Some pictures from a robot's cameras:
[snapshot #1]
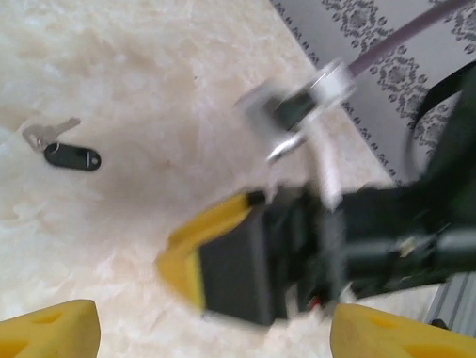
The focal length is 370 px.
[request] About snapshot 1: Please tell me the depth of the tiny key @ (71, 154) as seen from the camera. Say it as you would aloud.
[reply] three hundred fourteen millimetres
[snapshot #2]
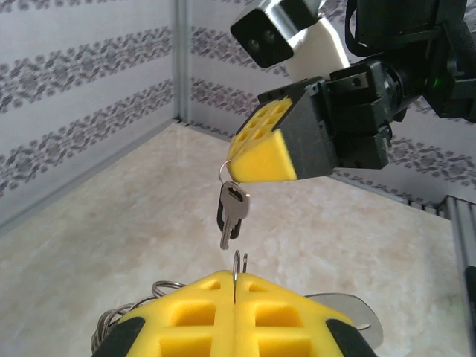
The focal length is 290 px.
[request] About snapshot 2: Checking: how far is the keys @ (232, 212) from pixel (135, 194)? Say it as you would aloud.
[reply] four hundred thirty-seven millimetres
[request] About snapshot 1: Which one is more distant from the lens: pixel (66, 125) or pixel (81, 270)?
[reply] pixel (66, 125)
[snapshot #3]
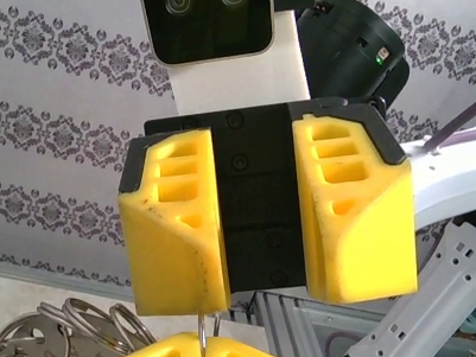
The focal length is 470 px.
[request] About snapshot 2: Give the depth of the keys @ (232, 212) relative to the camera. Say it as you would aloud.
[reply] one hundred ninety-three millimetres
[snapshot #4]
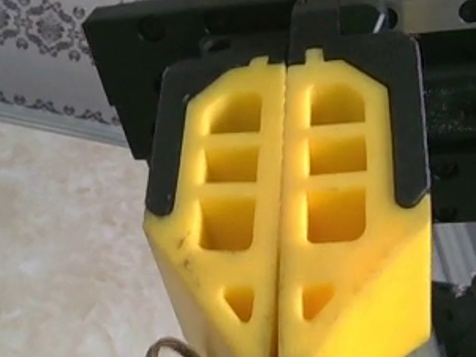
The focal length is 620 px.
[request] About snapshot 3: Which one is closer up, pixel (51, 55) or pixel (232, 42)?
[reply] pixel (232, 42)
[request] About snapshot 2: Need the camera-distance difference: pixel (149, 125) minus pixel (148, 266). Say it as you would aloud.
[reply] three hundred forty-two millimetres
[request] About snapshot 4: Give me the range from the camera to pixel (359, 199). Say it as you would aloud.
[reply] one hundred seven millimetres
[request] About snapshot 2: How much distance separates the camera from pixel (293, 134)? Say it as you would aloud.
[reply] one hundred seventy-nine millimetres
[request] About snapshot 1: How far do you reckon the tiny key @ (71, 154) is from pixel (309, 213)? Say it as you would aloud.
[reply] two hundred twenty-one millimetres
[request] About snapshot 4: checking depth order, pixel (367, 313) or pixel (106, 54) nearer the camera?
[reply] pixel (367, 313)
